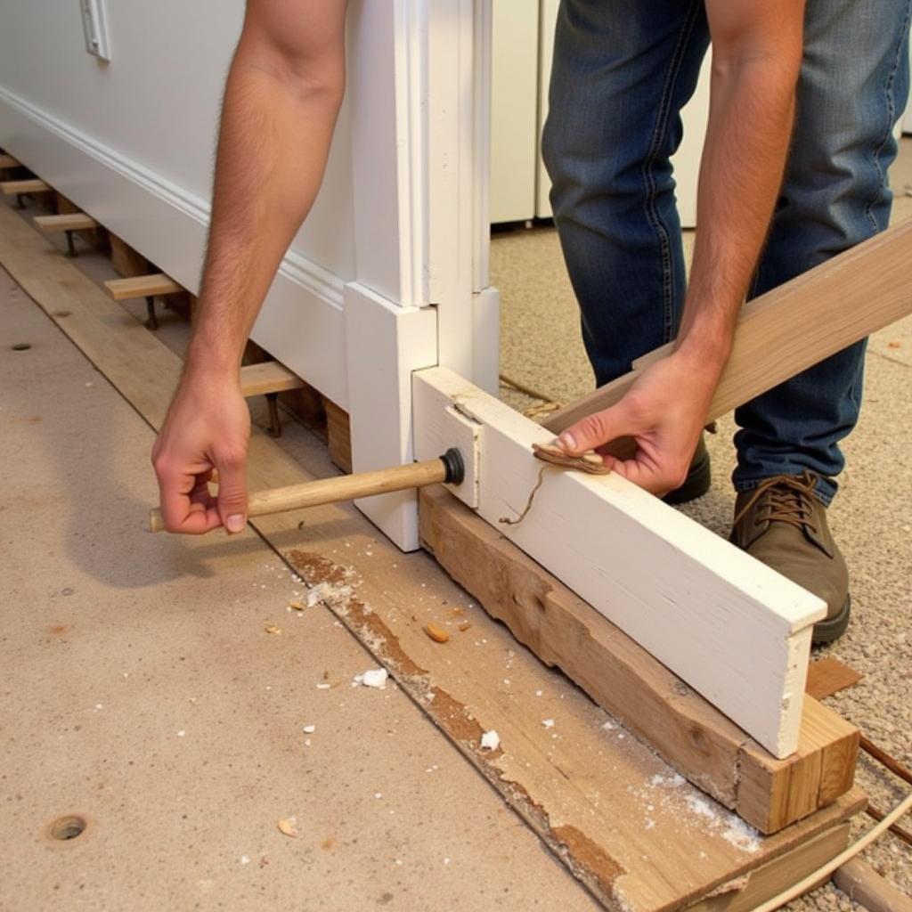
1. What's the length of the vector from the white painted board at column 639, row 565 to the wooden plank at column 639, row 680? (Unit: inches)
Straight line: 4.0 inches.
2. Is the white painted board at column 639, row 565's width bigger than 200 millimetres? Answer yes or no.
No
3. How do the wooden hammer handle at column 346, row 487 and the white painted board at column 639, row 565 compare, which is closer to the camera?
That would be the white painted board.
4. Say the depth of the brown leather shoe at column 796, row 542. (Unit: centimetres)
About 166.0 centimetres.
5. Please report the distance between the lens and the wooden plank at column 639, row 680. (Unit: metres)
It's 1.455 metres away.
